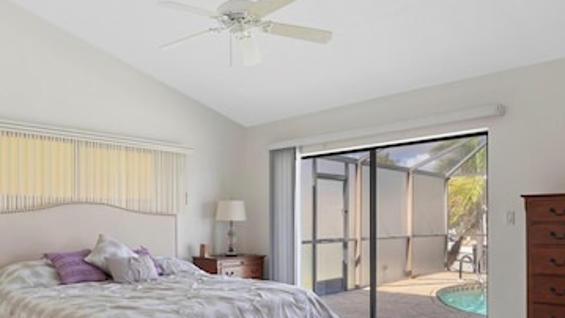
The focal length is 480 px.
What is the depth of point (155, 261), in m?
4.682
